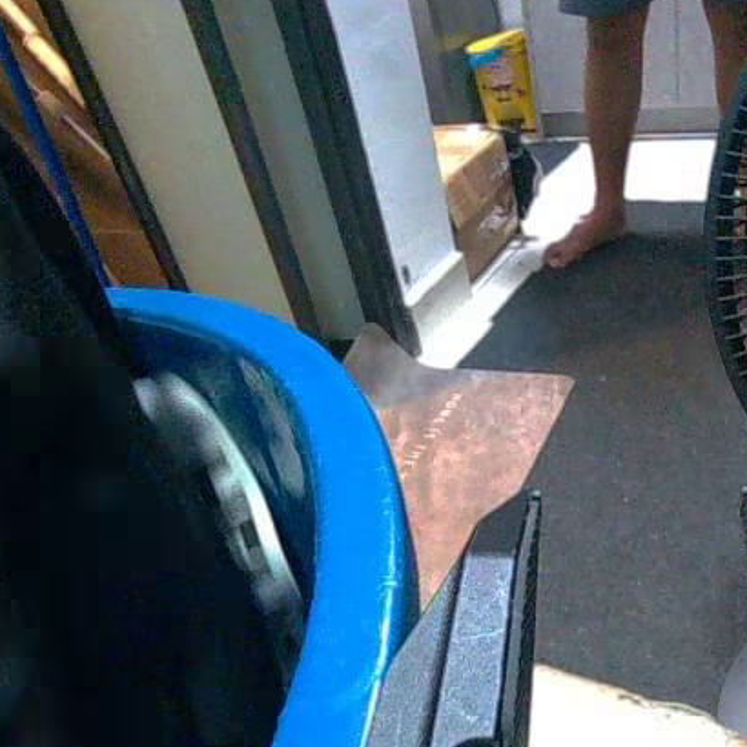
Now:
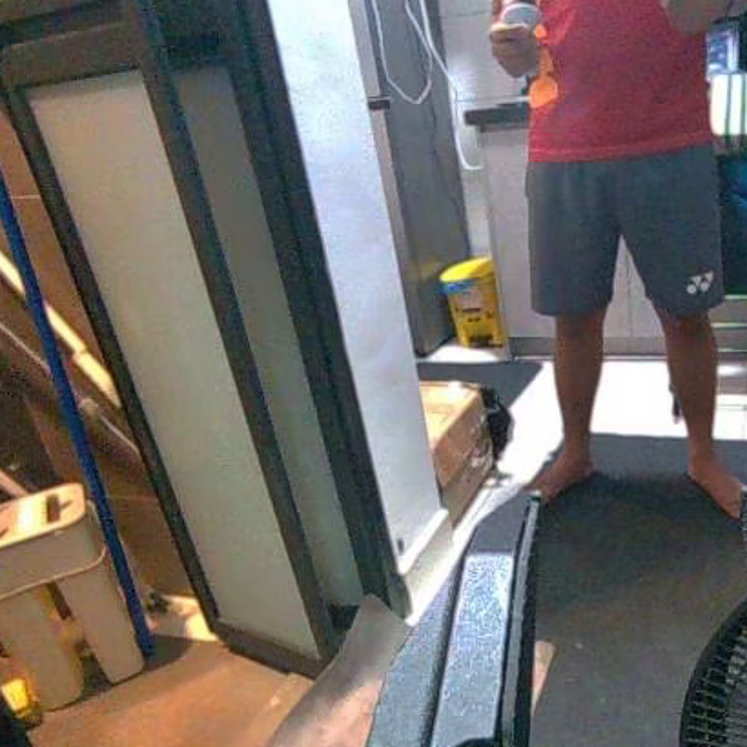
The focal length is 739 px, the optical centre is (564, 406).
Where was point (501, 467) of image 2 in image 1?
[527, 228]
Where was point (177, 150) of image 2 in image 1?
out of view
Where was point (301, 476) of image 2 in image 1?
[283, 165]
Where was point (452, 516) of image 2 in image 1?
[470, 267]
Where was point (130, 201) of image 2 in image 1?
out of view
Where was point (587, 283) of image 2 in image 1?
out of view
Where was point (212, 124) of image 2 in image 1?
out of view
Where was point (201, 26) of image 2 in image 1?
out of view
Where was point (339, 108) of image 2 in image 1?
out of view
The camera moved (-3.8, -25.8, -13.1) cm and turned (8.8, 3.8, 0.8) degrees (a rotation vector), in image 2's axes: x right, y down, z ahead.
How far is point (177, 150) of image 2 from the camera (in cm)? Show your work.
Same point in image 1: out of view, so can't triangulate
Estimated depth ≈ 84.8 cm
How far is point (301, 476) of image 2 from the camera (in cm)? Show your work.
Same point in image 1: (283, 165)
Lens distortion: small
Corrected for the turn = (283, 165) rotated by (-8.8, -3.8, -0.8) degrees = (234, 285)
Disparity in y = 285 − 476 = -191 px
Pixels from centre = 285 − 406 = -121 px
Depth = (focal length × move down − pixels from centre × move ahead) ÷ disparity = (739 × (-25.8) − (-121) × (-13.1)) ÷ (-191) = (-19066.2 − 1585.1) ÷ (-191) = -20651.3 ÷ (-191) = 108.1 cm
